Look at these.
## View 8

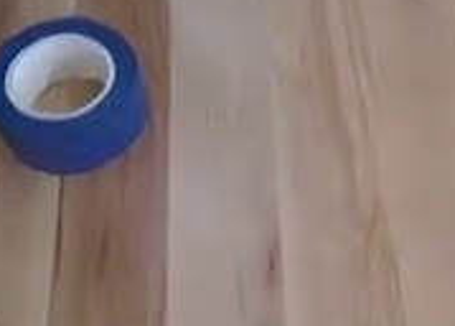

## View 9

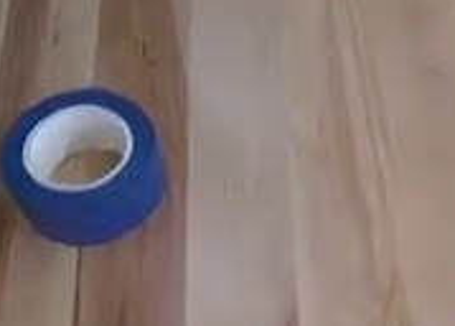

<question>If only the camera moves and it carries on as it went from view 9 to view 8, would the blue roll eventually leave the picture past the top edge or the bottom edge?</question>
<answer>The top edge.</answer>
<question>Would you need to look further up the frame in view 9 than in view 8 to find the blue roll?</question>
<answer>No.</answer>
